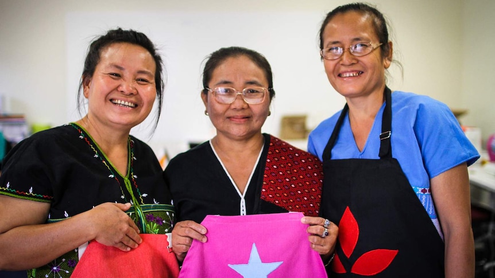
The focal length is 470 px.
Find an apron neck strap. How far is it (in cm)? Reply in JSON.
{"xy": [382, 135], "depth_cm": 96.9}
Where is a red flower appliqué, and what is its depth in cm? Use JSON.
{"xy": [366, 258], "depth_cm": 95.7}
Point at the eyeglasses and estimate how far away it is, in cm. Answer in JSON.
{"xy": [352, 49], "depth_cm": 101.8}
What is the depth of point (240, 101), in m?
1.08
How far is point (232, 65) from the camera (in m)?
1.11
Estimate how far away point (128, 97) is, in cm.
98.6
